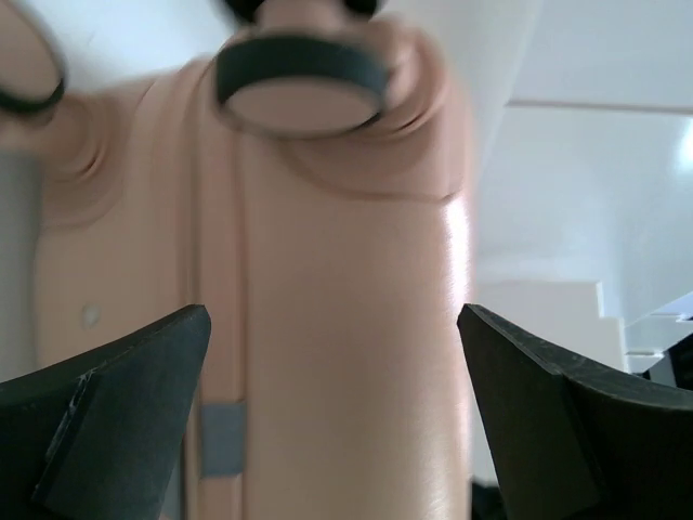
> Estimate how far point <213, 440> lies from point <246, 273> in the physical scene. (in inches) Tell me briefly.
I get 2.9 inches.
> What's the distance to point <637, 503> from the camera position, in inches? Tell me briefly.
Somewhere near 2.5 inches.
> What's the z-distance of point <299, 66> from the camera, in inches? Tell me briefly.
4.8 inches or so.
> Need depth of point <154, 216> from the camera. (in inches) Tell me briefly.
Approximately 7.3 inches.
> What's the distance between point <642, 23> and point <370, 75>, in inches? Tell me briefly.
It comes to 20.3 inches.
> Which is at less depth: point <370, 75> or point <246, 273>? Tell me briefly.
Point <370, 75>.
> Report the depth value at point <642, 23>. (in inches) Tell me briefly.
That's 18.5 inches.
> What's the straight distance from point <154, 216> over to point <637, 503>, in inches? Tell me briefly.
I'd say 7.3 inches.
